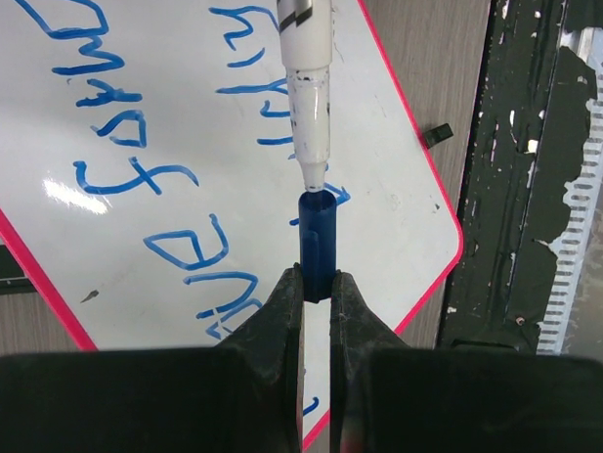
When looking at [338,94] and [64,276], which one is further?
[338,94]

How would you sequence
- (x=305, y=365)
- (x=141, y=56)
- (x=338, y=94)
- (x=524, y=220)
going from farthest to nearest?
(x=524, y=220), (x=338, y=94), (x=141, y=56), (x=305, y=365)

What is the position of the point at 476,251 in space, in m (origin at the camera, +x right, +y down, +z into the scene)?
(0.175, 0.025, 0.414)

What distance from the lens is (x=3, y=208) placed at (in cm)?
17.9

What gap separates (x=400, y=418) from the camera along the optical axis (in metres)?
0.030

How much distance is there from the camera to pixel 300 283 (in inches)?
4.93

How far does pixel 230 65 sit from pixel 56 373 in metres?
0.249

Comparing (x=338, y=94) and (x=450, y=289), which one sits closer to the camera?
(x=338, y=94)

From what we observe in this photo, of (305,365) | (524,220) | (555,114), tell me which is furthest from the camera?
(524,220)

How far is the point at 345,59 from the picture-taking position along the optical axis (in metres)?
0.320

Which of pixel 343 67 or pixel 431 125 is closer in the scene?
pixel 343 67

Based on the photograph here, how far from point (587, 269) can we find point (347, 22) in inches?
13.14

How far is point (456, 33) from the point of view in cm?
36.7

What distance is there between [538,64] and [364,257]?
0.810 ft

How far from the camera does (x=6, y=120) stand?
184mm

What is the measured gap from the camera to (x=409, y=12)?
0.365 m

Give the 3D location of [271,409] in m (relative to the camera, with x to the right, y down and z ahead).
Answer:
(-0.004, 0.023, 0.053)

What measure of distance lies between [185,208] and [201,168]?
0.082ft

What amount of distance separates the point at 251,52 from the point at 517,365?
0.268 metres

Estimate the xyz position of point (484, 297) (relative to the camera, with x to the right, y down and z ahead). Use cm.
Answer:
(18.8, 7.3, 42.4)

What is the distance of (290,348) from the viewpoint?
0.080 m

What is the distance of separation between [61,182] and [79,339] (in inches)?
2.75

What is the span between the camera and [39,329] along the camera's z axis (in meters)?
0.461
